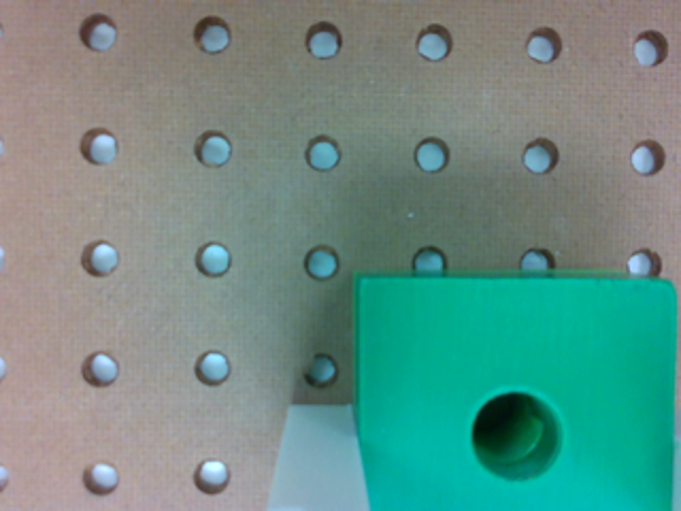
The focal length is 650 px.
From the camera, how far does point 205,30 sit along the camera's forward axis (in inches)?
5.96

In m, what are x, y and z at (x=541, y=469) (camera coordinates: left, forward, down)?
(-0.035, 0.115, 0.038)

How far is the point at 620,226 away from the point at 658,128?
0.024 metres

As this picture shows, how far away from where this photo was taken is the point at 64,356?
15.0cm

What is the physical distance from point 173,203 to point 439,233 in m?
0.062

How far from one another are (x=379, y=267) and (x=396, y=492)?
0.176ft

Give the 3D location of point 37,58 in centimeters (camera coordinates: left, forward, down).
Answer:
(6.8, 14.7, -4.4)

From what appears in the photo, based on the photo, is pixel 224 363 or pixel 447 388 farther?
pixel 224 363

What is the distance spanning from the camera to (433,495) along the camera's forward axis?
0.376 ft

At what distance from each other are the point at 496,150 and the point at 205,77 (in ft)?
0.226

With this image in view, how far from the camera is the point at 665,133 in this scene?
154mm

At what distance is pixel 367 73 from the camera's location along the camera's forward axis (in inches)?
5.92

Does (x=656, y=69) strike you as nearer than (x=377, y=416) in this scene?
No

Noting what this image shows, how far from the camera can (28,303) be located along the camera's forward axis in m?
0.149

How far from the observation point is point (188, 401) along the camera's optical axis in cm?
15.2

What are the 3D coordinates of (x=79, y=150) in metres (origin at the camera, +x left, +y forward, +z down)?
(0.059, 0.148, -0.023)

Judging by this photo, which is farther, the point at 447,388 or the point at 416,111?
the point at 416,111

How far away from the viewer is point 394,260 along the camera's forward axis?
15.2 cm

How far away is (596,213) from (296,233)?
0.070 m

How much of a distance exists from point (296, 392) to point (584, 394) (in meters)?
0.066

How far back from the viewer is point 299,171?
5.93 inches
